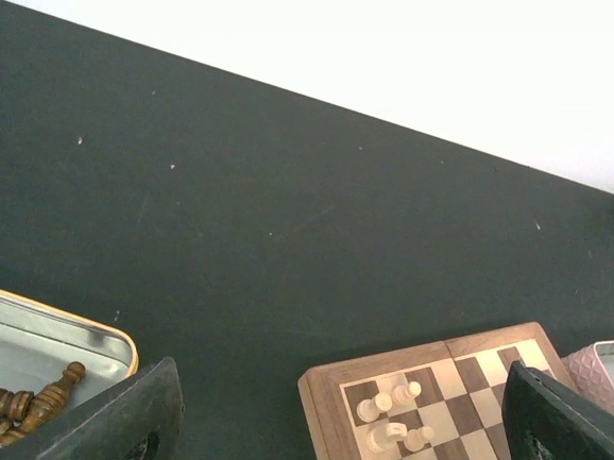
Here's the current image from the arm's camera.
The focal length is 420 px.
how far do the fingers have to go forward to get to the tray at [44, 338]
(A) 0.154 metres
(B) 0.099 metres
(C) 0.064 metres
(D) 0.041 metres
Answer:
A
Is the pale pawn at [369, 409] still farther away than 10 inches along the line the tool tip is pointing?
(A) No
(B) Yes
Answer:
A
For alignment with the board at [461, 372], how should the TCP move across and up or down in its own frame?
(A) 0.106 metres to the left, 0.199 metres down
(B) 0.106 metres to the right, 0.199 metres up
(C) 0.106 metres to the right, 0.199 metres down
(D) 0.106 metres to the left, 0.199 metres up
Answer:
C
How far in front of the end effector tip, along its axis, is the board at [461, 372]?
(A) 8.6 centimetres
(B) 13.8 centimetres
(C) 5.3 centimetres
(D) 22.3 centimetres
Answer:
D
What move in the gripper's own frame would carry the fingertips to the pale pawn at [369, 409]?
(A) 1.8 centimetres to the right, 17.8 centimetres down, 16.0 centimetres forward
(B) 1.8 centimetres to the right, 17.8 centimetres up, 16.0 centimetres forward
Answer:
A
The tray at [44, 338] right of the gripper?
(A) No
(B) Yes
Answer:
A
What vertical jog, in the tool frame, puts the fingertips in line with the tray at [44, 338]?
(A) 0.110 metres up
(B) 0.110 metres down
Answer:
B
